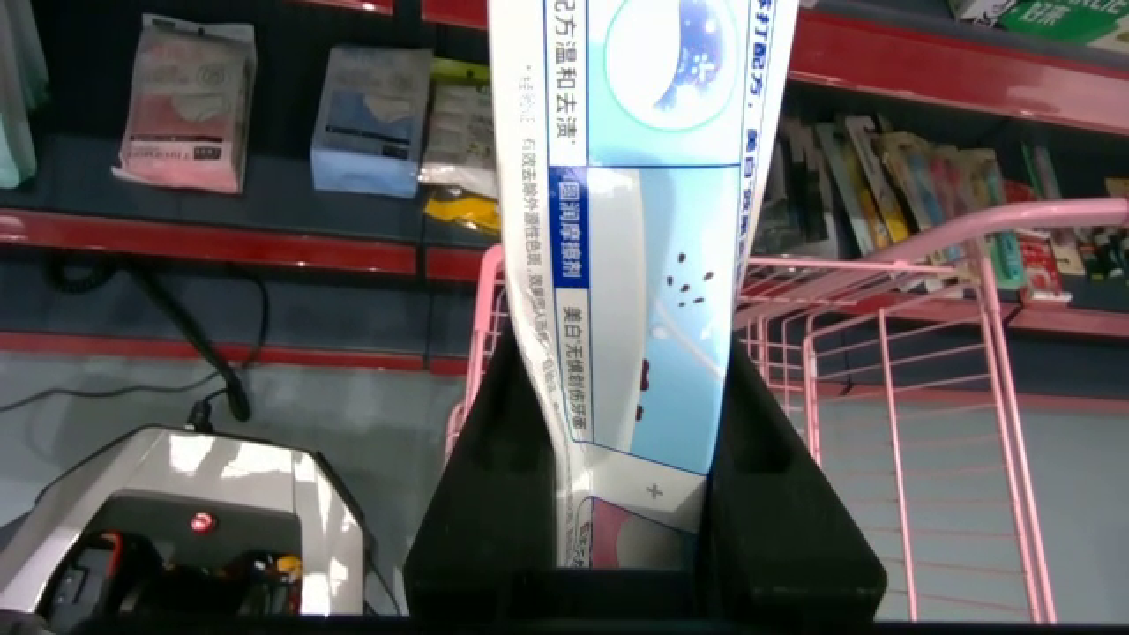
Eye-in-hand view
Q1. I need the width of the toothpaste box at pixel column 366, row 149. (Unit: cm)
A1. 11.0

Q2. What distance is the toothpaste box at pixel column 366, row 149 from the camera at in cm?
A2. 61.9

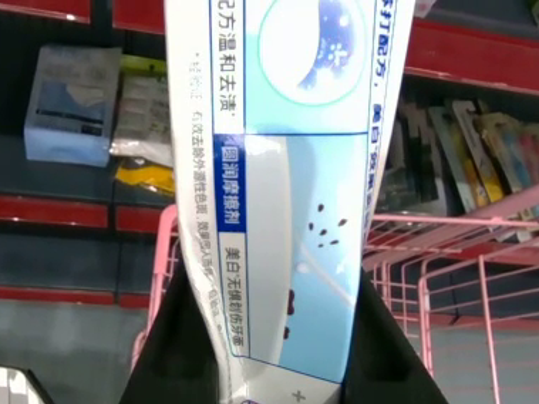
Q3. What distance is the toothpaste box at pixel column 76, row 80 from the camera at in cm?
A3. 65.5

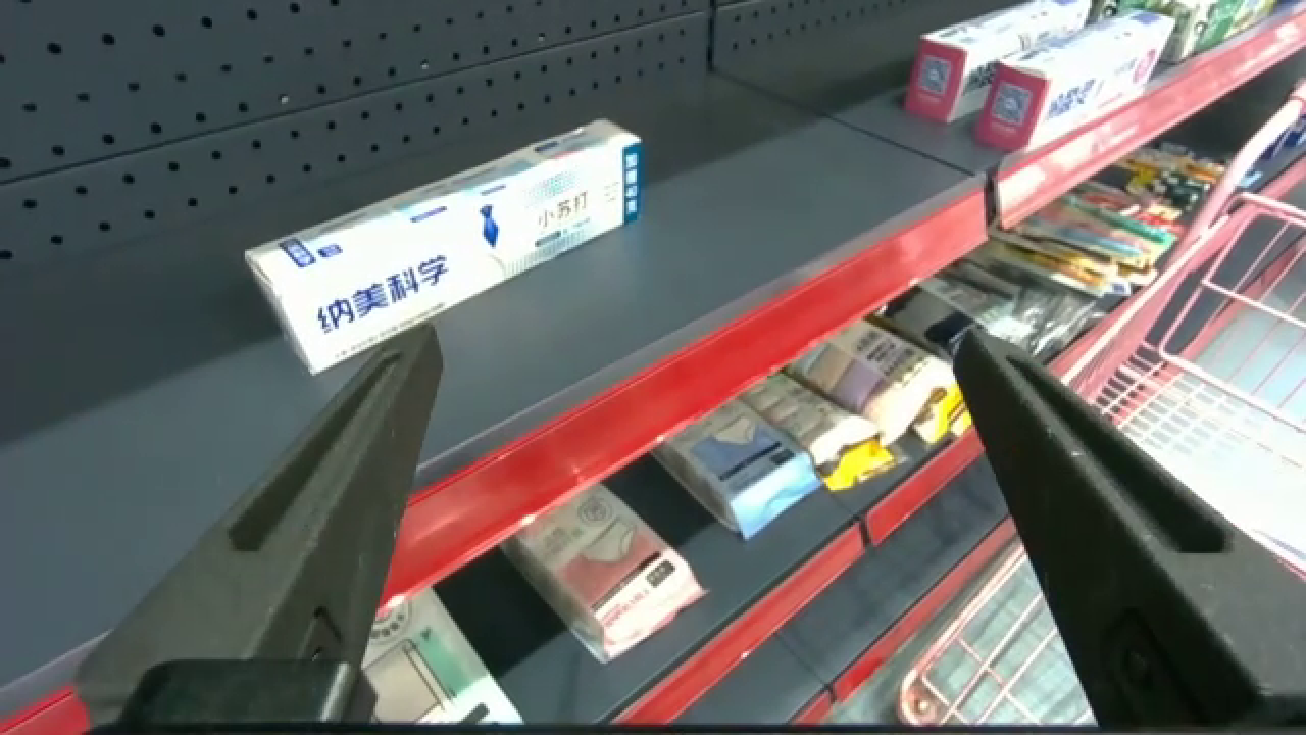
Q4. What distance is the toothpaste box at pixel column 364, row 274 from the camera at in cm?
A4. 29.7

